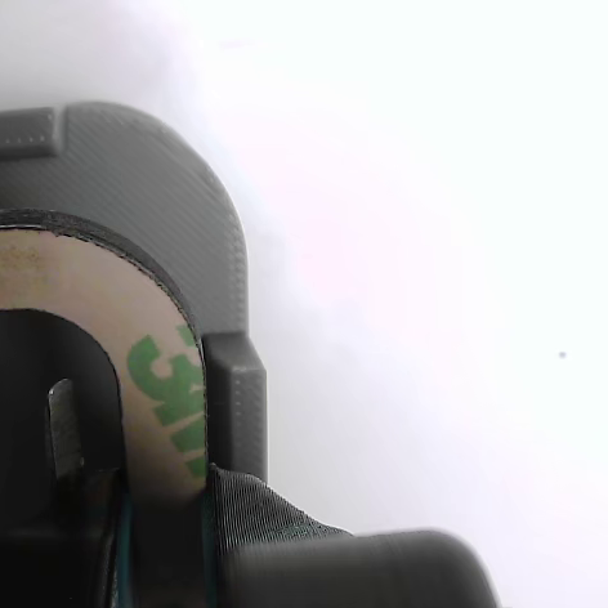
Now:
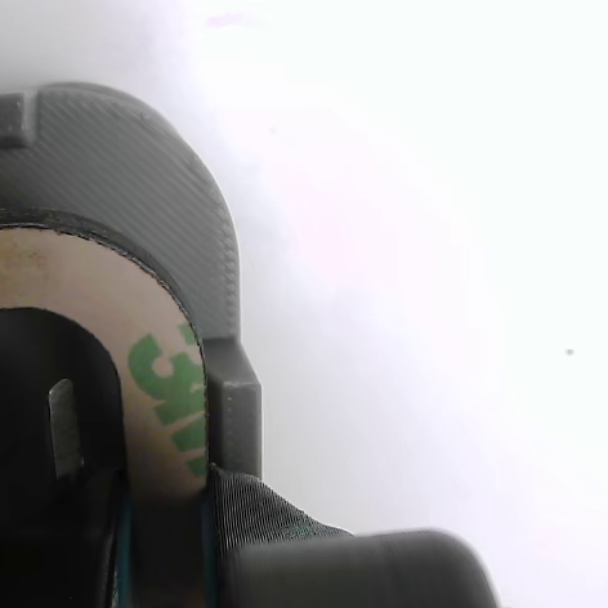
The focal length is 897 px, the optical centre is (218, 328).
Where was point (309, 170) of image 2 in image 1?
[316, 184]
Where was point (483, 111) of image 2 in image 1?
[479, 127]
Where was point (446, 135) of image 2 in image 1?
[444, 151]
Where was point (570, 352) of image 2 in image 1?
[566, 355]
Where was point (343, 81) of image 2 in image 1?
[347, 100]
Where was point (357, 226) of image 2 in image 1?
[361, 236]
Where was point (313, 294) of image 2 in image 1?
[320, 300]
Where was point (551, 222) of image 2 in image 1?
[545, 232]
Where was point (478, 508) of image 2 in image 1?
[479, 505]
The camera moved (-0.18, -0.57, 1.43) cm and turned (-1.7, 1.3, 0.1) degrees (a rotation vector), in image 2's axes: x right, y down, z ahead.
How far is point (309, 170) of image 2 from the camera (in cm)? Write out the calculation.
Match in image 1: (316, 184)
Lens distortion: small
Corrected for the turn = (316, 184) rotated by (1.7, -1.3, -0.1) degrees = (296, 157)
Disparity in x = 296 - 309 = -13 px
Pixels from centre = 296 - 218 = 78 px
Depth = (focal length * move right - pixels from centre * move ahead) / disparity = (897 * (-0.18) - 78 * 1.43) / (-13) = (-161.46 - 111.54) / (-13) = -273 / (-13) = 21.0 cm
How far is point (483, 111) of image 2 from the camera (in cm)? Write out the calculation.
Match in image 1: (479, 127)
Lens distortion: too large to triangulate
Estimated depth ~ 20.1 cm
